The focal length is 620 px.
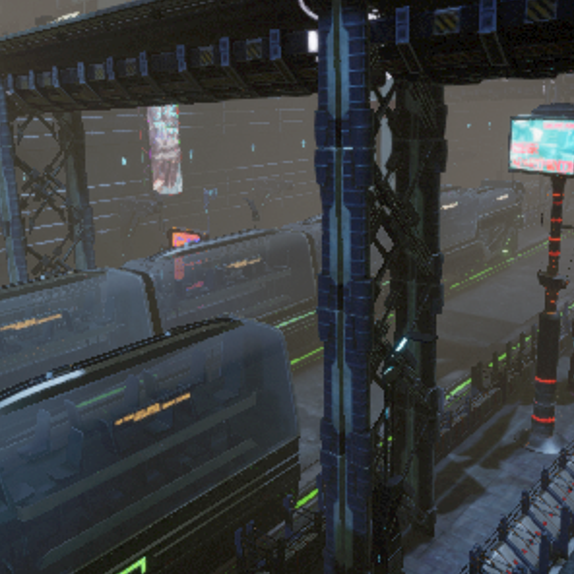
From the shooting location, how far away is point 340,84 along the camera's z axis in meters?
10.7

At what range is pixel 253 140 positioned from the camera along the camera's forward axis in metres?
46.5

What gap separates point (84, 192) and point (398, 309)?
507 inches

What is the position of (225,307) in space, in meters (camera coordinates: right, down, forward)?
(-2.55, 0.74, 25.07)

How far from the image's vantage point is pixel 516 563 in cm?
1334

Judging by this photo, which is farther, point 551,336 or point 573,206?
point 573,206

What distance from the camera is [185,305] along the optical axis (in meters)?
21.0

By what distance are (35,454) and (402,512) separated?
766 centimetres

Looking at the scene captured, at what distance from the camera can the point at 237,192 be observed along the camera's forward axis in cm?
4619

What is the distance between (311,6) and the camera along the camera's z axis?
10773 mm

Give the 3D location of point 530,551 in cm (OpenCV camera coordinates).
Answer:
(508, 553, 1376)

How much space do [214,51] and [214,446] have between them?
9.74 meters

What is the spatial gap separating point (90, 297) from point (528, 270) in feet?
103

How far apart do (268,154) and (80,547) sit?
39.4m

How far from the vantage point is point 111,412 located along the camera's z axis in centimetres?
1340

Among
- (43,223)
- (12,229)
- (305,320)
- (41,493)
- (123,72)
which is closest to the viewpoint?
(41,493)

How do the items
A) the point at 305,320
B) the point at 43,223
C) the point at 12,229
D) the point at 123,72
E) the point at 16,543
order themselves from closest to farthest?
the point at 16,543 < the point at 123,72 < the point at 12,229 < the point at 305,320 < the point at 43,223

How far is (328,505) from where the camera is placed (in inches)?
514

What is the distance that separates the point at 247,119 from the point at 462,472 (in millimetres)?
33914

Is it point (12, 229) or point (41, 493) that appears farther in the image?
point (12, 229)

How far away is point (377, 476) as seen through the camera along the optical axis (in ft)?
41.3

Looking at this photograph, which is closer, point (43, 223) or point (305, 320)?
point (305, 320)

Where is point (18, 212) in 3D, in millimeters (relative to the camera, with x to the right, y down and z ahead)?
(-8877, -2504, 19786)
